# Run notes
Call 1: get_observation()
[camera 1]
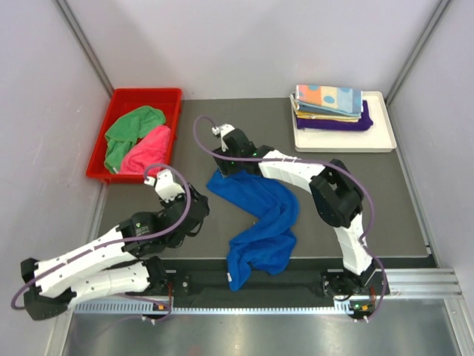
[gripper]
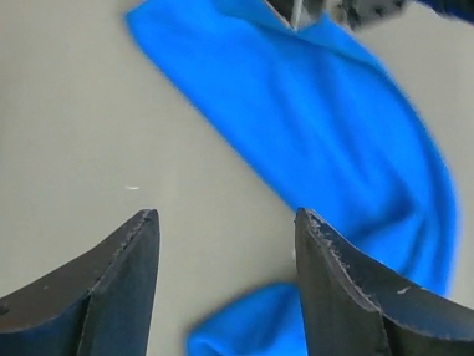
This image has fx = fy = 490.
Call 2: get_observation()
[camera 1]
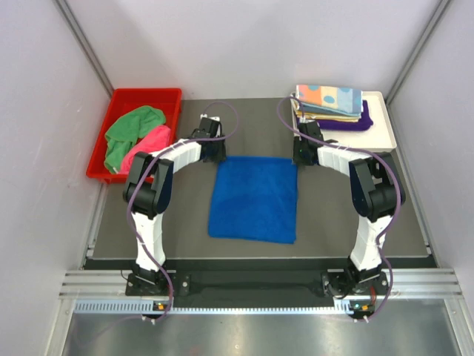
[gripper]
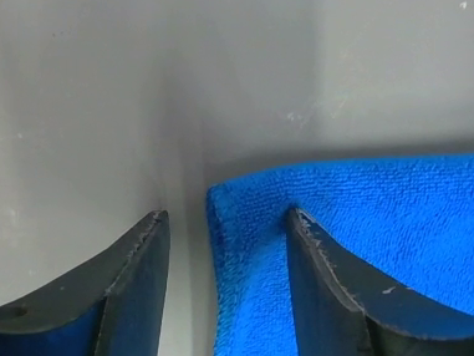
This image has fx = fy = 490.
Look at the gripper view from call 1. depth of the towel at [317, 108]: 403 millimetres
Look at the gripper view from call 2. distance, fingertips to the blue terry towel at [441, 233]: 73 millimetres
